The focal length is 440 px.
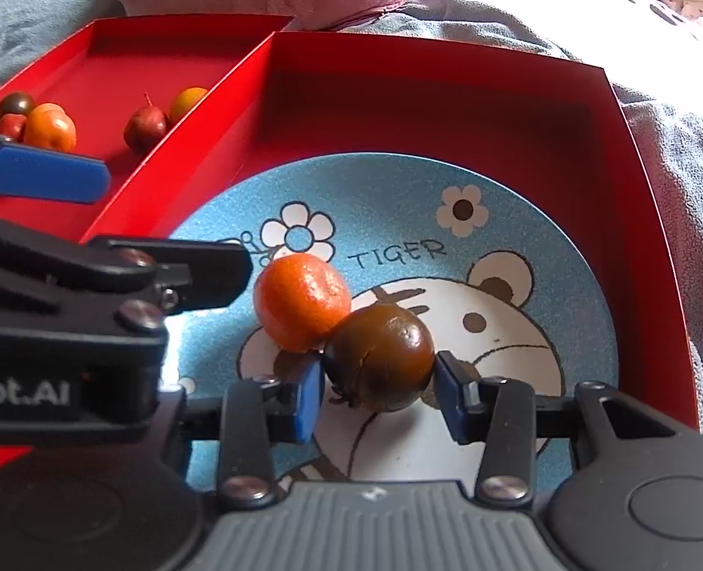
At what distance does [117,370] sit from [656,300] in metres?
0.175

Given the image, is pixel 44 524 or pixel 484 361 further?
pixel 484 361

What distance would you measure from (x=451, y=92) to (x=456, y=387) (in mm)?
233

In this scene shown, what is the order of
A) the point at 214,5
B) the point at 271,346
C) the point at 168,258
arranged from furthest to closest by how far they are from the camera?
the point at 214,5 → the point at 271,346 → the point at 168,258

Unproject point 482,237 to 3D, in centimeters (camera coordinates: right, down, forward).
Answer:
(6.5, -2.4, 21.4)

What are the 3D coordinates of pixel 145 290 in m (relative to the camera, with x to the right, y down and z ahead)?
(-0.038, 0.001, 0.077)

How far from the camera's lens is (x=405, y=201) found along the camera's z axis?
22.9 cm

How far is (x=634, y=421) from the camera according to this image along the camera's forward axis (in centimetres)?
7.2

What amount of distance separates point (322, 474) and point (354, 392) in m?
0.049

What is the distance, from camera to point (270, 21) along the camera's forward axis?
0.322 m

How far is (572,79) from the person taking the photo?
23.9 centimetres

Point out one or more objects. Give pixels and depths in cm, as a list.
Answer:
- dark brown fruit [378, 356]: 13.1 cm
- plate [515, 202]: 20.2 cm
- mandarin [301, 300]: 15.0 cm

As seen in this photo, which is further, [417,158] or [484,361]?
[417,158]

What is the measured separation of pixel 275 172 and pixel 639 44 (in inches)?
25.63

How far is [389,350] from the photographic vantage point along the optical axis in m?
0.131

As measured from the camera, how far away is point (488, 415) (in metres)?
0.096

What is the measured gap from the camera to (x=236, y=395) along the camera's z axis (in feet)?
0.296

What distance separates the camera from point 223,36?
34.1 centimetres
